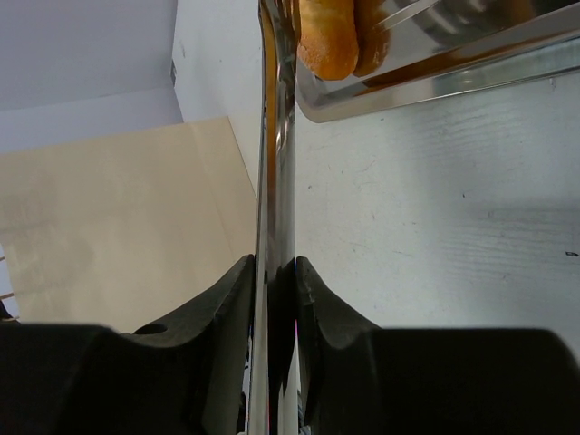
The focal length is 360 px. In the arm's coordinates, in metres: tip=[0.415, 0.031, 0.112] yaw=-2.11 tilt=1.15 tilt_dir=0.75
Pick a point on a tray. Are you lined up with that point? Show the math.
Tray: pixel (448, 47)
Where the gripper would land if it went straight down: (451, 209)
Gap right in the picture ≈ -0.023 m
Gap up in the picture ≈ 0.074 m
Picture right, in the arm's axes = (cos(yaw), sin(yaw)) = (cos(-2.11), sin(-2.11)) = (-0.513, -0.858)
Picture up, in the arm's axes = (-sin(yaw), cos(yaw)) = (0.858, -0.513)
Move = gap right × picture right + gap up × picture up = -0.023 × (-0.513, -0.858) + 0.074 × (0.858, -0.513) = (0.075, -0.018) m
Goal = tip + move = (0.415, 0.031) + (0.075, -0.018) = (0.490, 0.013) m
Length of the move = √(0.075² + (-0.018)²) = 0.077 m
Lined up (within 0.02 m)? 0.077 ≥ 0.02, so no
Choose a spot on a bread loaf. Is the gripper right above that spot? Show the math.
Bread loaf: pixel (327, 45)
Where the gripper would land if it went straight down: (451, 209)
Gap right in the picture ≈ -0.090 m
Gap up in the picture ≈ 0.065 m
Picture right, in the arm's axes = (cos(yaw), sin(yaw)) = (cos(-2.11), sin(-2.11)) = (-0.513, -0.858)
Picture up, in the arm's axes = (-sin(yaw), cos(yaw)) = (0.858, -0.513)
Move = gap right × picture right + gap up × picture up = -0.090 × (-0.513, -0.858) + 0.065 × (0.858, -0.513) = (0.102, 0.044) m
Goal = tip + move = (0.415, 0.031) + (0.102, 0.044) = (0.517, 0.075) m
Length of the move = √(0.102² + 0.044²) = 0.111 m
Lined up (within 0.02 m)? 0.111 ≥ 0.02, so no
